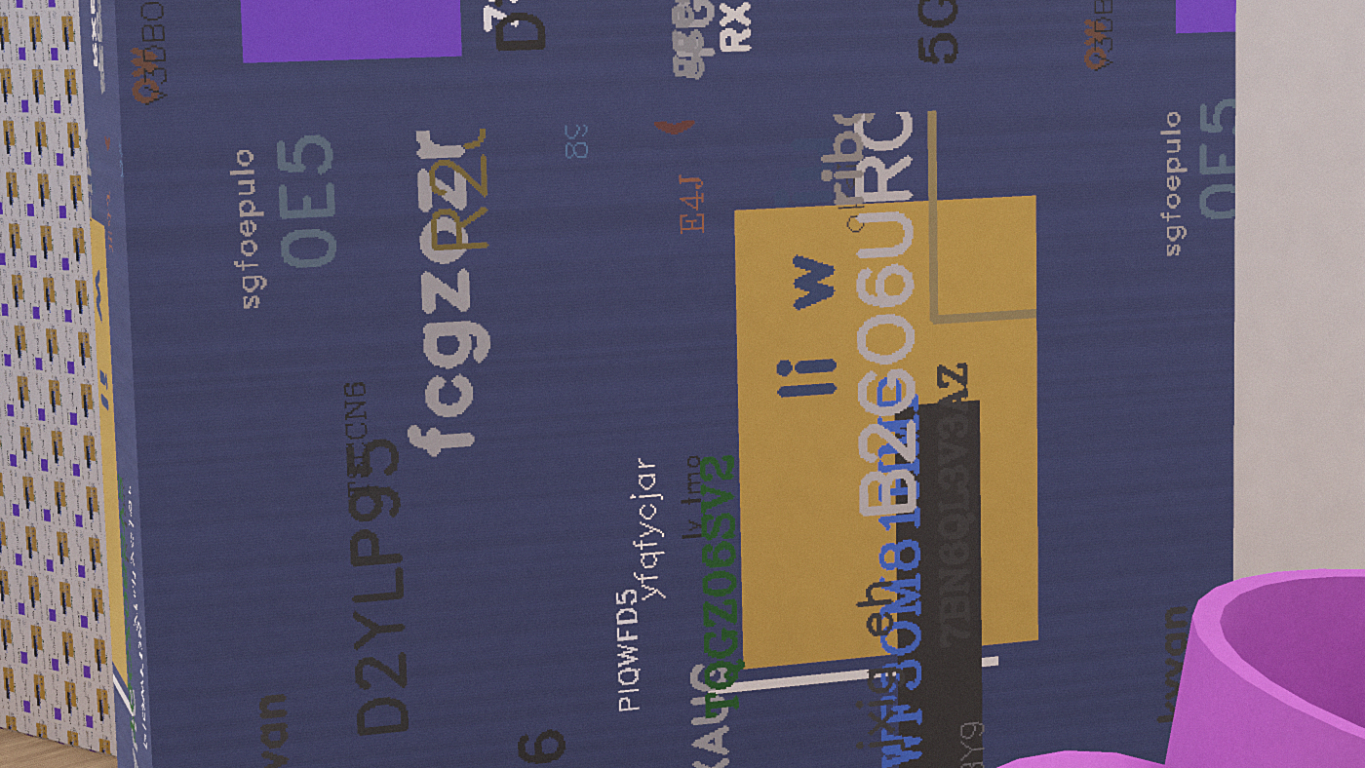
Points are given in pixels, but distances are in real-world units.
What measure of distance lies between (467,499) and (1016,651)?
0.116m

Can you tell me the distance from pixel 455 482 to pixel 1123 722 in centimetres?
14.7

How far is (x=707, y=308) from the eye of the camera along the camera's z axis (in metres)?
0.548

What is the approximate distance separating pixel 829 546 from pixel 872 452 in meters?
0.020

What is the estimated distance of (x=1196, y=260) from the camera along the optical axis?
57.8 centimetres

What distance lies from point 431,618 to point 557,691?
0.094ft

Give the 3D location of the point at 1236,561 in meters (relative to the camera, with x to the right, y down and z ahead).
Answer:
(0.718, 0.230, 3.792)

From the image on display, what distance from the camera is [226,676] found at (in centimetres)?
52.8

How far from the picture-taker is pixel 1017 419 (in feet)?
1.871

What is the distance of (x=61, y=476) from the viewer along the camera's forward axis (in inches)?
136.10

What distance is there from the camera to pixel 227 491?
0.524 metres

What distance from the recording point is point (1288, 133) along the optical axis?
366.9 cm

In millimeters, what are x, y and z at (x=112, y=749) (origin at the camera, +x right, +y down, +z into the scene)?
(-673, 432, 3458)

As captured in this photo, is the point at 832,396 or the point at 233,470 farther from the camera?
the point at 832,396

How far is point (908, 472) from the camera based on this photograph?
1.852ft

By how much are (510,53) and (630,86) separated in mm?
23

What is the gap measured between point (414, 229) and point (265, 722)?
0.094m

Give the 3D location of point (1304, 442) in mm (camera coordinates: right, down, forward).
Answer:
(787, 75, 3709)

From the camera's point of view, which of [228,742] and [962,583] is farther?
[962,583]

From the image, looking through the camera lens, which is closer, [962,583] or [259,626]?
[259,626]

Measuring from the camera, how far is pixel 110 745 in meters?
3.459
